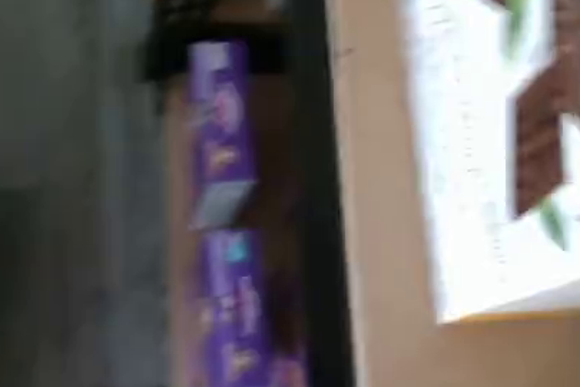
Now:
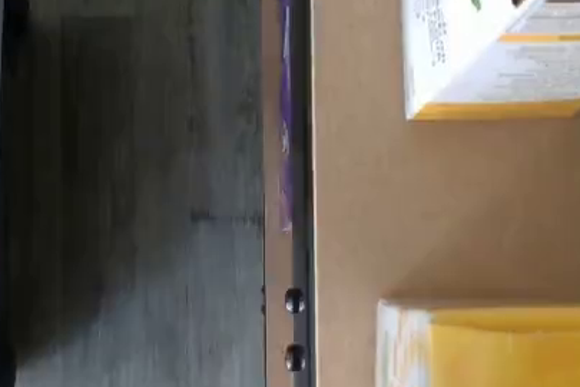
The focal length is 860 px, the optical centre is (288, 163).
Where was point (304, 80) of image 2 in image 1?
[336, 286]
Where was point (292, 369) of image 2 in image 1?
out of view
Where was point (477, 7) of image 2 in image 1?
[563, 248]
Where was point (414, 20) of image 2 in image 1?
[455, 240]
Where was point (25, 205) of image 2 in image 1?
out of view
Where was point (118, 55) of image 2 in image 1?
[16, 226]
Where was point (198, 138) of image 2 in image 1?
[99, 309]
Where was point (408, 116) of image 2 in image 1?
[444, 321]
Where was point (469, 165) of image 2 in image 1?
[496, 364]
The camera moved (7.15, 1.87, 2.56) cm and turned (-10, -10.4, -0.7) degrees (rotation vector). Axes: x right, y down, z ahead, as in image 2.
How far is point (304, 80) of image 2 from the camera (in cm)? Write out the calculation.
Same point in image 1: (336, 286)
Lens distortion: small
Corrected for the turn = (336, 286) rotated by (10, 10.4, 0.7) degrees = (494, 137)
Shift in x = 494 − 304 = 190 px
Pixels from centre = 494 − 288 = 206 px
Depth = (focal length × move right − pixels from centre × move ahead) ÷ shift = (860 × 7.15 − 206 × 2.56) ÷ 190 = (6149 − 527.36) ÷ 190 = 5621.64 ÷ 190 = 29.6 cm
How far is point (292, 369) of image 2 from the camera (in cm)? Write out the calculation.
Same point in image 1: out of view, so can't triangulate
Depth by eye ≈ 30.9 cm
